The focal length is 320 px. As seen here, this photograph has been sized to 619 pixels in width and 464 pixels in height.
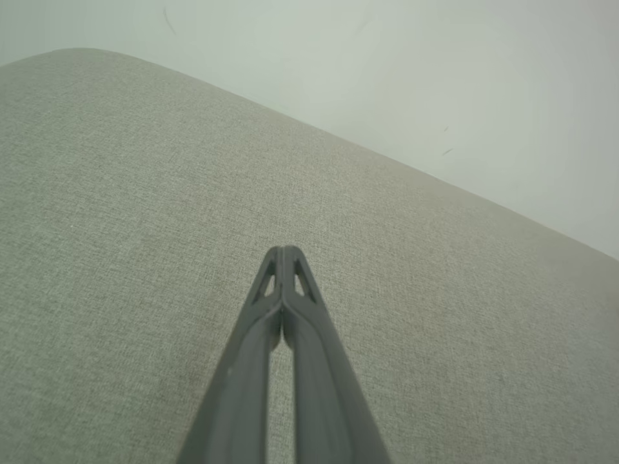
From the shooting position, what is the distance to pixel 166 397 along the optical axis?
0.466ft

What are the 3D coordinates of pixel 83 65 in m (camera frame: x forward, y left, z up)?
(0.318, 0.255, 0.189)

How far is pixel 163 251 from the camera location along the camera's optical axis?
0.186 meters

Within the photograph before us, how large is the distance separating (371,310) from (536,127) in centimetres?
60.1

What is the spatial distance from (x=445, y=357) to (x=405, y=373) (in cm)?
3.8

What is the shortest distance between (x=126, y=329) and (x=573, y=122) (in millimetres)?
780

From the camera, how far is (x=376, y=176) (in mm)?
374

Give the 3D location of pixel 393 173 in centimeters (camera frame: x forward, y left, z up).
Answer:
(40.4, -10.3, 7.3)

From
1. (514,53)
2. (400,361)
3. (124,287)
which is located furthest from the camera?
(514,53)

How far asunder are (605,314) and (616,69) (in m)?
0.457

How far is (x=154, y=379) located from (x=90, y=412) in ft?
0.093

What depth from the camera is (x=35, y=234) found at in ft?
0.526

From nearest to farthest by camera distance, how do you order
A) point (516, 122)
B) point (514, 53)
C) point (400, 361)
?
point (400, 361), point (514, 53), point (516, 122)

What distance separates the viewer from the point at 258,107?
15.92 inches

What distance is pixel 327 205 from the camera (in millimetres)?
280

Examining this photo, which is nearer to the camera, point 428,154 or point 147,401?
point 147,401

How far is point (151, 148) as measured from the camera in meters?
0.244

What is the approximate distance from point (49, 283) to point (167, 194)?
3.65 inches

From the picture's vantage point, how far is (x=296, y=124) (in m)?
0.410

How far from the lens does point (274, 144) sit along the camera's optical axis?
0.328 m

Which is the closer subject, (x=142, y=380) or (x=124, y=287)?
(x=142, y=380)

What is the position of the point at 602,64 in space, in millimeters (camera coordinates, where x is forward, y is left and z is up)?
(540, -494, 282)

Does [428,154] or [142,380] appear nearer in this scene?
[142,380]
